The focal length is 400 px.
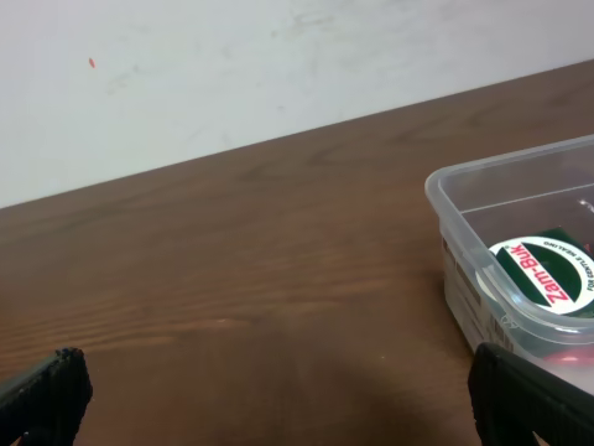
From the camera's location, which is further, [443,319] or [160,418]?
[443,319]

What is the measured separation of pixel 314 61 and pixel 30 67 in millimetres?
378

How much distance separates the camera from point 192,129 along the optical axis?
57.7 centimetres

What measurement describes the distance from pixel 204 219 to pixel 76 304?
160mm

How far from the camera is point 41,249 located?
1.572ft

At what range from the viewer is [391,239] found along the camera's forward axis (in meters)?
0.369

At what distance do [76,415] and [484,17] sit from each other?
24.67 inches

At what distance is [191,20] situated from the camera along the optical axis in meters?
0.498

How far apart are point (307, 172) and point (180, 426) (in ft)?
1.062

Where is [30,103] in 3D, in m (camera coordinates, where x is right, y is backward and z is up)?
(-0.368, -0.527, 0.165)

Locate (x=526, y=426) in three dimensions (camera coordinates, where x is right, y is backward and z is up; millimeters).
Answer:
(40, -73, -36)

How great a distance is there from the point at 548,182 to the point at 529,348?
136 mm

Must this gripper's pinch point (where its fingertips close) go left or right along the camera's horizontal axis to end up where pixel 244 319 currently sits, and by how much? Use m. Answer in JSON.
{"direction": "left", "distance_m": 0.035}

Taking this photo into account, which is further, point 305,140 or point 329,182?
point 305,140

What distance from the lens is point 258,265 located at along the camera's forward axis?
0.375 metres

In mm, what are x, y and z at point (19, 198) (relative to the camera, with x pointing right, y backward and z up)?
(-440, -603, 38)

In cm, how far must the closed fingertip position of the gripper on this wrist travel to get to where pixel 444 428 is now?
18.2

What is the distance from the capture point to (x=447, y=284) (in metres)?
0.289

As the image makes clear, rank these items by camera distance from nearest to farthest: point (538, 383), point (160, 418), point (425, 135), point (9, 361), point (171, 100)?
1. point (538, 383)
2. point (160, 418)
3. point (9, 361)
4. point (425, 135)
5. point (171, 100)

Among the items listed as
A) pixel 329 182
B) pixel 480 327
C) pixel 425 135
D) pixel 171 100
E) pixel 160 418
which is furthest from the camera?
pixel 171 100

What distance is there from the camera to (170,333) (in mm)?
327

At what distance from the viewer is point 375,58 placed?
21.81 inches

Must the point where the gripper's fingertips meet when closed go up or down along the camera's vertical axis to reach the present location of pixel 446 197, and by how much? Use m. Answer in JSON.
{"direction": "up", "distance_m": 0.048}

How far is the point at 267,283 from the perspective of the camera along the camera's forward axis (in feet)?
1.161

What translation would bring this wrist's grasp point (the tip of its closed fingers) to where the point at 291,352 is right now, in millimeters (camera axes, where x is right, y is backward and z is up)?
(3, -196, -60)

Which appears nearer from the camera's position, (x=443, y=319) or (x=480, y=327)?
(x=480, y=327)

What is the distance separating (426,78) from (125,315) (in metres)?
0.497
